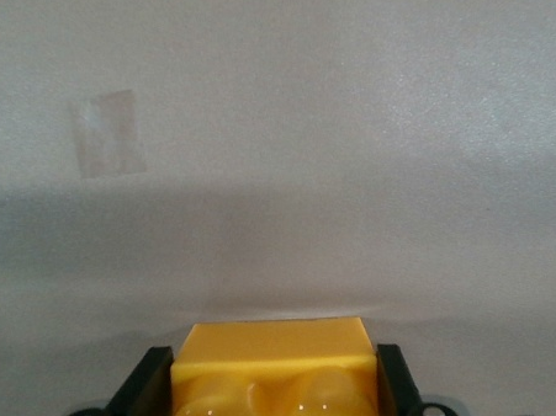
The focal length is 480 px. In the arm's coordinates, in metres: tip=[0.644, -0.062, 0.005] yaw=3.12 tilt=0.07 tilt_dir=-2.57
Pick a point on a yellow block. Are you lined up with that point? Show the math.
Yellow block: at (274, 401)
Going straight down, the gripper lands at: (275, 365)
Offset right in the image ≈ 0.000 m
Offset up in the image ≈ -0.001 m
Image right, in the arm's axes = (cos(yaw), sin(yaw)) = (cos(3.12), sin(3.12)) = (-1.000, 0.022)
Image up, in the arm's axes = (-sin(yaw), cos(yaw)) = (-0.022, -1.000)
Move = offset right · image right + offset up · image up = 0.000 · (-1.000, 0.022) + (-0.001) · (-0.022, -1.000) = (0.000, 0.001) m
New position = tip + move = (0.644, -0.062) + (0.000, 0.001) = (0.644, -0.061) m
Distance to move = √(0.000² + 0.001²) = 0.001 m
Lined up (within 0.02 m)? 0.001 < 0.02, so yes
